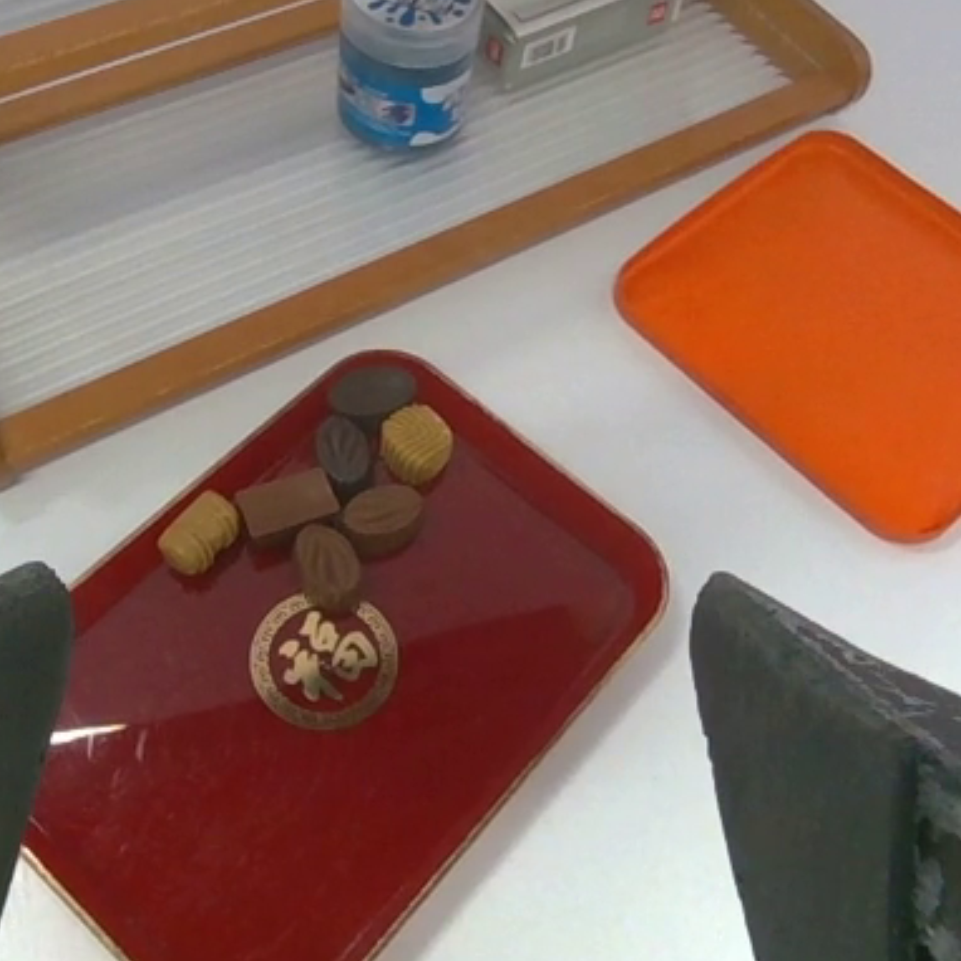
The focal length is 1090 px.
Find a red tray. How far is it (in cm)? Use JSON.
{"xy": [247, 836], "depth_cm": 37.7}
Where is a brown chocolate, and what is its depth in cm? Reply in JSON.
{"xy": [293, 501], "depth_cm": 42.8}
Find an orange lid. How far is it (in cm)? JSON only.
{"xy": [886, 340], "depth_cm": 51.8}
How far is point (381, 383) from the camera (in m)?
0.457
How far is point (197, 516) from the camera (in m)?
0.418
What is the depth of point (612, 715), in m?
0.413
